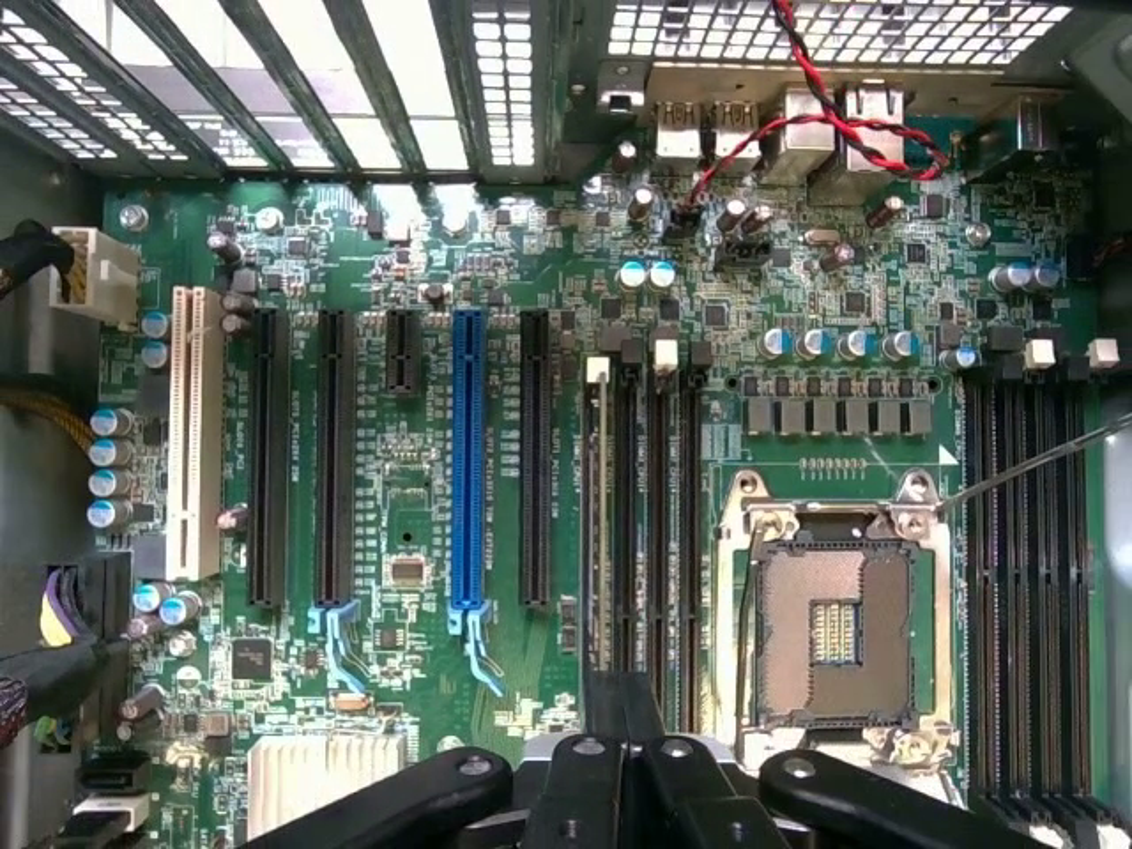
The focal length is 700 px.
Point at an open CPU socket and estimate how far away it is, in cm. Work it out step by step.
Location: (832, 619)
Edge pixels: (716, 621), (949, 618)
Apparent span = √((949 - 716)² + (621 - 618)²) = 233 px
Real span ≈ 7.7 cm
Distance = focal length · real span / apparent span = 700 · 7.7 / 233 = 23.1 cm
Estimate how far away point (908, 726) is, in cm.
21.7
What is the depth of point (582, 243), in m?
0.223
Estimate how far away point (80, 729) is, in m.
0.189
